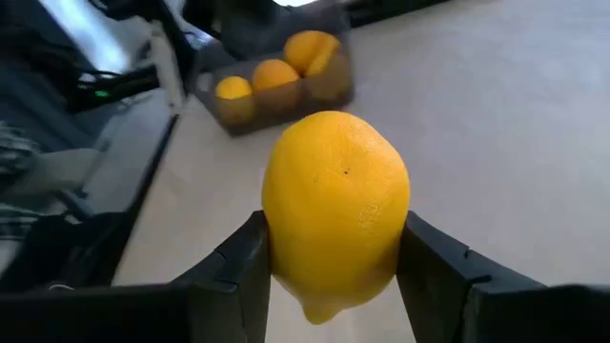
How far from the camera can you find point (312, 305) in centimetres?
9.9

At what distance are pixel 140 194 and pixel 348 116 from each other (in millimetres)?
367

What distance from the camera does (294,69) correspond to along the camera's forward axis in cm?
39.4

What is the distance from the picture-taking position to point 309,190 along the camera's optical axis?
90 mm

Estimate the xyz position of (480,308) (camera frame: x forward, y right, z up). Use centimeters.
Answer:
(5.8, 3.2, -2.6)

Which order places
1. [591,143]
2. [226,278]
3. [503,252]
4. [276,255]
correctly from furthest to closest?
[591,143] → [503,252] → [276,255] → [226,278]

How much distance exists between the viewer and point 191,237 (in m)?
0.32

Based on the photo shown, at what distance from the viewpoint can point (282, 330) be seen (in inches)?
9.08

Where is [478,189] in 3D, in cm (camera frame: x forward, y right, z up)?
(25.8, 14.0, -1.4)

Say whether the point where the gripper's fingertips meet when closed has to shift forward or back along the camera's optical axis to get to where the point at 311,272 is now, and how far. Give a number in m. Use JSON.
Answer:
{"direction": "back", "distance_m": 0.018}

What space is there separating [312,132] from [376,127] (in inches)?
10.04

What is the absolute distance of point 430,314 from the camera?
0.251ft

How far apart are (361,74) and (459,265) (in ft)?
1.25

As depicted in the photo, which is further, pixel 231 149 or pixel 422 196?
pixel 231 149

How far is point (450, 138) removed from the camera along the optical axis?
0.988 feet

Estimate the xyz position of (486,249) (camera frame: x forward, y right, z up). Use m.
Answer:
(0.225, 0.129, -0.057)

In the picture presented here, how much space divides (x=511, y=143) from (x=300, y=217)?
266mm

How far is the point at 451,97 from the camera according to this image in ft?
1.11

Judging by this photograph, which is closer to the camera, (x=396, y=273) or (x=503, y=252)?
(x=396, y=273)

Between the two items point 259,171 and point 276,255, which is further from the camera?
point 259,171

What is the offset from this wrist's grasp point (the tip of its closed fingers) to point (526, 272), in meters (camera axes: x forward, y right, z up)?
(0.099, 0.136, -0.050)

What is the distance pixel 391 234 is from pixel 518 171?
0.23 metres

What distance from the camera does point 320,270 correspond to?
9.0 centimetres

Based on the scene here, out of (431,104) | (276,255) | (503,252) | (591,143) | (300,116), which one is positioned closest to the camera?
(276,255)

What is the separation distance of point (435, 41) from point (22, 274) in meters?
0.60

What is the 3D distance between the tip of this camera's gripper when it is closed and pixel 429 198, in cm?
18.1

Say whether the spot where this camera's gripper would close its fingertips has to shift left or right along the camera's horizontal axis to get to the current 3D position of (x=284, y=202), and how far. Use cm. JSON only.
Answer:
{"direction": "left", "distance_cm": 1.8}
